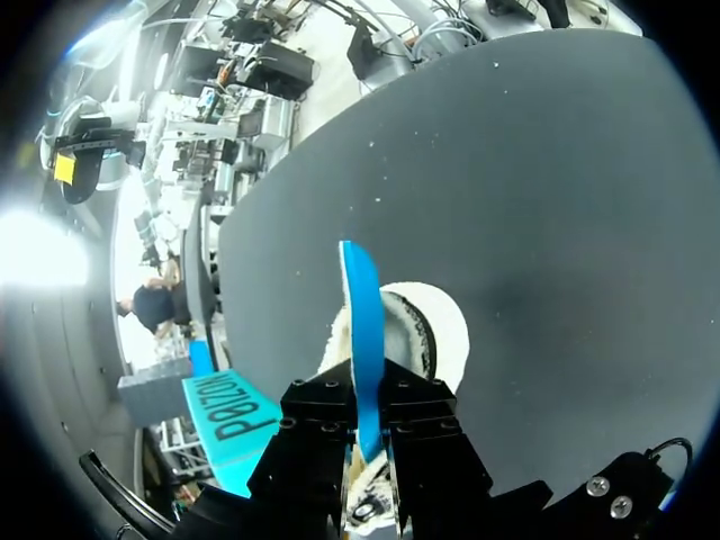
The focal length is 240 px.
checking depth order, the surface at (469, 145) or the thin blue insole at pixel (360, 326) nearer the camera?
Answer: The thin blue insole at pixel (360, 326)
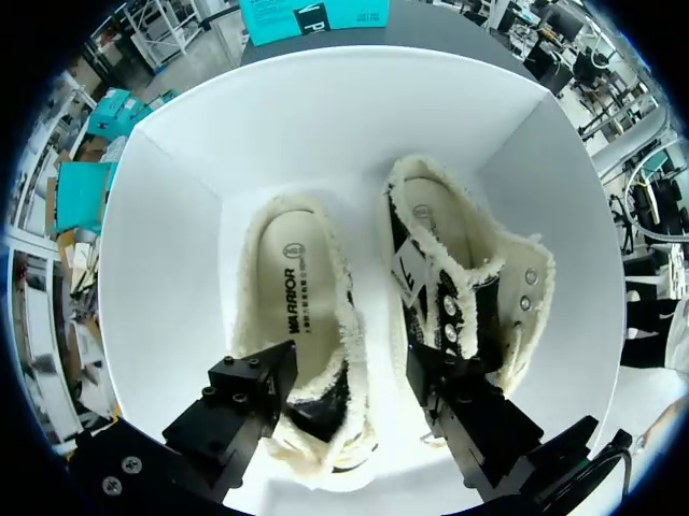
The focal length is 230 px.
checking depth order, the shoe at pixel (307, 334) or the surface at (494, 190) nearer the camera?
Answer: The shoe at pixel (307, 334)
